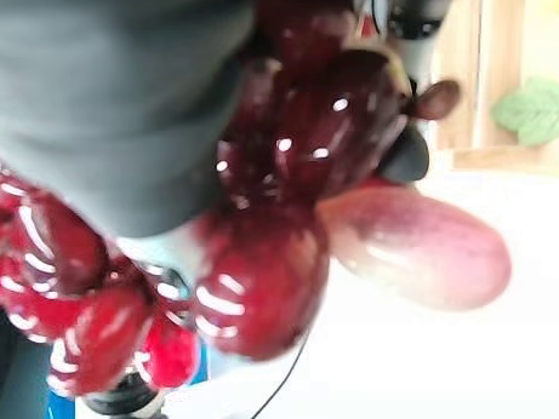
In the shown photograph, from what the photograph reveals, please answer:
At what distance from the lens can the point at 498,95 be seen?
0.487 metres

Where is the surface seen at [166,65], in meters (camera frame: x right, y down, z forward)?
(-0.014, -0.018, 0.049)

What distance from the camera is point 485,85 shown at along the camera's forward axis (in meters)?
0.488

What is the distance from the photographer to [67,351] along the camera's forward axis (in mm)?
100

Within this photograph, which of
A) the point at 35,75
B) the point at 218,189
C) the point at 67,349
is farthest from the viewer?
the point at 67,349

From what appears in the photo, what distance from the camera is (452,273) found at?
0.088m

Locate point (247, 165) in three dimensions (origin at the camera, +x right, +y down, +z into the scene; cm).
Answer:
(-0.7, -1.0, 8.7)

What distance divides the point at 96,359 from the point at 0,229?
42 millimetres

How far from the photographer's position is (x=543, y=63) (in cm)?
45.4

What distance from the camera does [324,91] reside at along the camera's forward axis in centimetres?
7.9

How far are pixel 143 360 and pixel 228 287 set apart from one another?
7.4 cm

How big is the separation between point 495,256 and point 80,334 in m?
0.104

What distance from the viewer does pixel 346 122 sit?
0.256ft

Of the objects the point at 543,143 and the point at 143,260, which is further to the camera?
the point at 543,143

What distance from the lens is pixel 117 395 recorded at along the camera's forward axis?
31.6cm

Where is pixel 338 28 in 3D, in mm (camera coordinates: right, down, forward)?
(12, -37, 79)

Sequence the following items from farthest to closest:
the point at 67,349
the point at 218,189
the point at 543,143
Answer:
the point at 543,143
the point at 67,349
the point at 218,189

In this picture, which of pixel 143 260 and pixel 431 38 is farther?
pixel 431 38

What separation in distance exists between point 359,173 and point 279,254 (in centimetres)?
2.7

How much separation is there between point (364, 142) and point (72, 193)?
0.056 m

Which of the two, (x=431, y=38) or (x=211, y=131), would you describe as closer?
(x=211, y=131)

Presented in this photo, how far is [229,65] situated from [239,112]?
19mm

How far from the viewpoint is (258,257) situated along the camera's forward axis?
0.249ft
